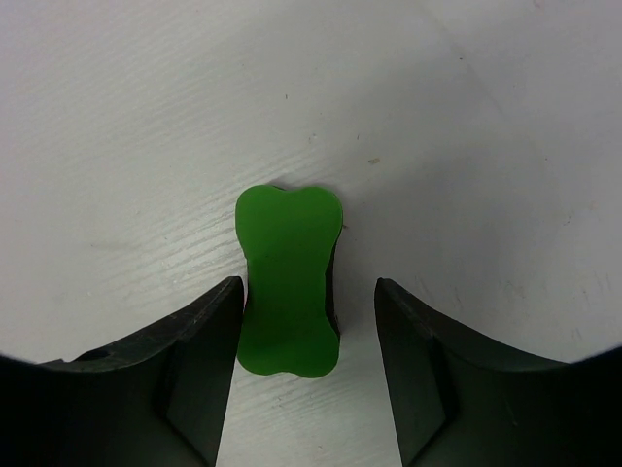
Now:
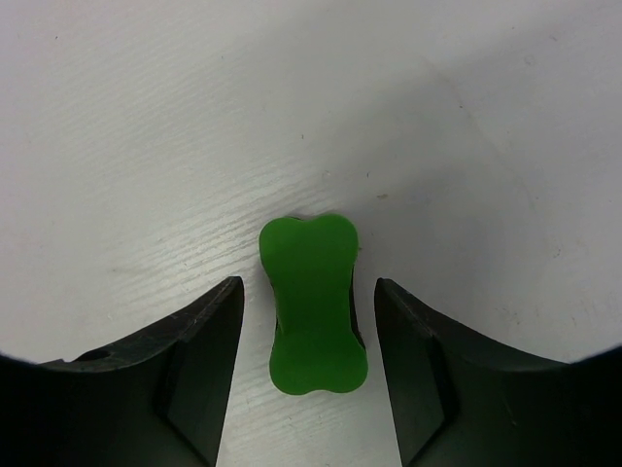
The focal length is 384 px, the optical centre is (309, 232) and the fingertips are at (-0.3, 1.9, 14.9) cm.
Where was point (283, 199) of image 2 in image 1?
[267, 166]
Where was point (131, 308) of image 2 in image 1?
[111, 285]
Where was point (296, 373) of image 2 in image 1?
[266, 354]
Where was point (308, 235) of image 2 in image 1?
[289, 208]
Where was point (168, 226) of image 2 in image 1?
[147, 198]
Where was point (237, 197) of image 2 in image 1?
[218, 165]
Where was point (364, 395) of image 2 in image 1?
[357, 375]
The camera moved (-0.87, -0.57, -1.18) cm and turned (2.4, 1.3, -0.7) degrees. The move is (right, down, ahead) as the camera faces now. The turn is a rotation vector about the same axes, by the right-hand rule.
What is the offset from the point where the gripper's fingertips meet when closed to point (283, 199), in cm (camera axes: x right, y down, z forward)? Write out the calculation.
In image 1: (267, 166)
Lens distortion: small
Without the rotation = (267, 166) rotated by (-2.4, -1.3, 0.7) degrees = (259, 182)
Disparity in x = 259 - 283 = -24 px
Pixels from centre = 259 - 309 = -50 px
Depth = (focal length * move right - pixels from centre * move ahead) / disparity = (384 * (-0.87) - (-50) * (-1.18)) / (-24) = (-334.08 - 59) / (-24) = -393.08 / (-24) = 16.4 cm
Right of the camera = (x - centre x) * depth / focal length = (283 - 309) * 16.4 / 384 = -1.1 cm
Down from the camera = (y - centre y) * depth / focal length = (199 - 232) * 16.4 / 384 = -1.4 cm
From the fingertips = (right, down, depth) - fingertips = (-1.1, -1.4, 16.4) - (-0.3, 1.9, 14.9) = (-0.8, -3.3, 1.5) cm
Between the fingers? no
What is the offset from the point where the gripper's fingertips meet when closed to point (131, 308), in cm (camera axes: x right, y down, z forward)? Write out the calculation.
In image 1: (111, 285)
Lens distortion: small
Without the rotation = (111, 285) rotated by (-2.4, -1.3, 0.7) degrees = (98, 300)
Disparity in x = 98 - 131 = -33 px
Pixels from centre = 98 - 309 = -211 px
Depth = (focal length * move right - pixels from centre * move ahead) / disparity = (384 * (-0.87) - (-211) * (-1.18)) / (-33) = (-334.08 - 248.98) / (-33) = -583.06 / (-33) = 17.7 cm
Right of the camera = (x - centre x) * depth / focal length = (131 - 309) * 17.7 / 384 = -8.2 cm
Down from the camera = (y - centre y) * depth / focal length = (308 - 232) * 17.7 / 384 = 3.5 cm
From the fingertips = (right, down, depth) - fingertips = (-8.2, 3.5, 17.7) - (-0.3, 1.9, 14.9) = (-7.9, 1.6, 2.8) cm
Between the fingers? no
